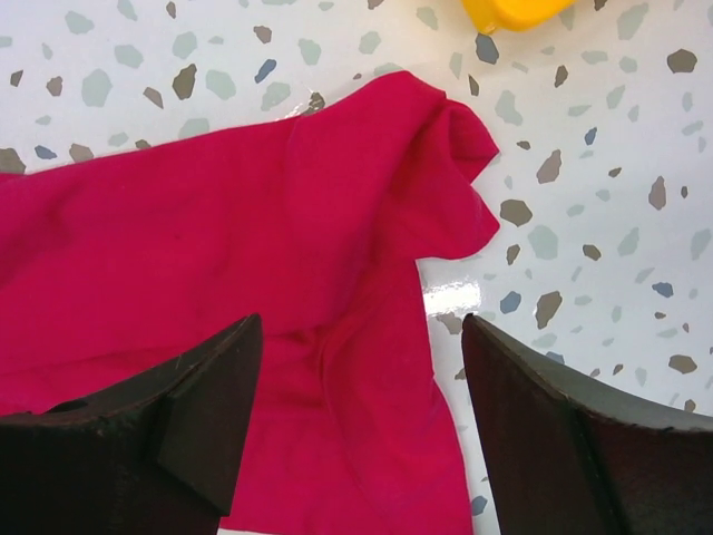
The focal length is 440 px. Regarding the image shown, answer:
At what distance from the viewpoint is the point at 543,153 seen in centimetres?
26.9

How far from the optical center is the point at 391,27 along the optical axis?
25.1 cm

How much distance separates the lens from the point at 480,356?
0.127m

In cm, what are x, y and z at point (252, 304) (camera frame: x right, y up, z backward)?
(-6.9, -1.8, -26.6)

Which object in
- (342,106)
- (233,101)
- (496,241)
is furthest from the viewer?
(496,241)

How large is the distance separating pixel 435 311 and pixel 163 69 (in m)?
0.214

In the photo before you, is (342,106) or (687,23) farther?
(687,23)

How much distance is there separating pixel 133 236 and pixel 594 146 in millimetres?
286

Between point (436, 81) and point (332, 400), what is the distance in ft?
0.658

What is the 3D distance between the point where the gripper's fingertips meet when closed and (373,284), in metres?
0.110

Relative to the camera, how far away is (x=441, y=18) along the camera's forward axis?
0.828ft

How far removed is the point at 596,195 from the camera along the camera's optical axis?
27.5 cm

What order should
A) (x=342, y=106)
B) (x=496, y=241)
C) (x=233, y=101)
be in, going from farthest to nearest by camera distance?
(x=496, y=241), (x=233, y=101), (x=342, y=106)

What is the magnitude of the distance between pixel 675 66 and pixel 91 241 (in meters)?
0.369

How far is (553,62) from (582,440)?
0.848 ft

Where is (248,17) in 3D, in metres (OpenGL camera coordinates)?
(-0.066, 0.145, -0.245)

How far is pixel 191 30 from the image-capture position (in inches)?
9.62

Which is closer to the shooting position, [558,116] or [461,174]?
[461,174]

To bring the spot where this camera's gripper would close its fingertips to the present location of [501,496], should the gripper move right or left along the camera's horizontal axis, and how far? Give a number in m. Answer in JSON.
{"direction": "right", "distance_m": 0.035}

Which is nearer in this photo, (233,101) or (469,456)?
(233,101)

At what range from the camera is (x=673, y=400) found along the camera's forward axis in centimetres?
30.1

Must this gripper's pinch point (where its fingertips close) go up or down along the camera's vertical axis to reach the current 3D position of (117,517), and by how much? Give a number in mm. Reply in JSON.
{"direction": "down", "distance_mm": 20}

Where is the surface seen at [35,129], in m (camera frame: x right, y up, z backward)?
(-0.188, 0.082, -0.247)

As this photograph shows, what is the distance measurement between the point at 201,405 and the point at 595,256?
26.6 centimetres

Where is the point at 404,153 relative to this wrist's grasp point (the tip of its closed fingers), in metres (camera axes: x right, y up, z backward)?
(0.023, 0.083, -0.085)

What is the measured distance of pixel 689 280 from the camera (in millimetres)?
289

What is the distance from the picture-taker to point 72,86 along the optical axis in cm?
24.4
